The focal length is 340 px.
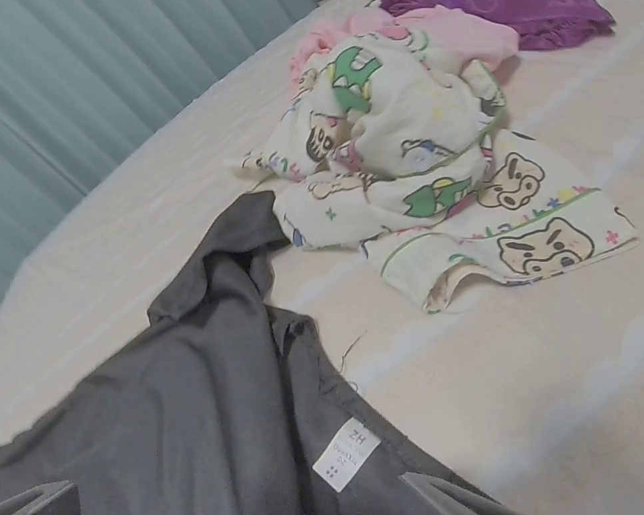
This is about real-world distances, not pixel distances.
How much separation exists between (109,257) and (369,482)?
51.5 centimetres

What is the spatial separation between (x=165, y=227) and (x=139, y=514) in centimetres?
36.8

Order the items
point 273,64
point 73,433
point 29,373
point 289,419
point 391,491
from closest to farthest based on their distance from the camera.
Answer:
point 391,491 < point 289,419 < point 73,433 < point 29,373 < point 273,64

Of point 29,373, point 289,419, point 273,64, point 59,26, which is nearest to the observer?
point 289,419

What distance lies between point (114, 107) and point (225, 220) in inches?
53.86

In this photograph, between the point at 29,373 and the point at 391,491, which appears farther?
the point at 29,373

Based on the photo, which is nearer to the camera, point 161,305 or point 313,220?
point 313,220

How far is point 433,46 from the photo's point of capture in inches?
9.46

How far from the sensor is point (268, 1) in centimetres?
131.5

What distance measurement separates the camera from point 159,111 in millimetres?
1335

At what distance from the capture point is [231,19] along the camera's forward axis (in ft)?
4.221

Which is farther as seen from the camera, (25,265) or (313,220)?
(25,265)

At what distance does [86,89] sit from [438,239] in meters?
1.545

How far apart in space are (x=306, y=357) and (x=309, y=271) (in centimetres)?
7.5

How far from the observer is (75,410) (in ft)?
0.835

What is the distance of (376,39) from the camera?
8.91 inches

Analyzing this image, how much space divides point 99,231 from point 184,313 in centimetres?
52.7

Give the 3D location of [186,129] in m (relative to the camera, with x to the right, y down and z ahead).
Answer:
(-0.322, -0.330, 0.809)

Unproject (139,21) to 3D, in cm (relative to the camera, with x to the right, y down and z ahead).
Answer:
(-64.9, -97.6, 112.8)

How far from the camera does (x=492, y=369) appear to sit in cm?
15.7

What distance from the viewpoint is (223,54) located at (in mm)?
1342

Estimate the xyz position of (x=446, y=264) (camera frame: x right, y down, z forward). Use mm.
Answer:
(64, 3, 181)

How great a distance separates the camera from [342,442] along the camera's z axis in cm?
15.5
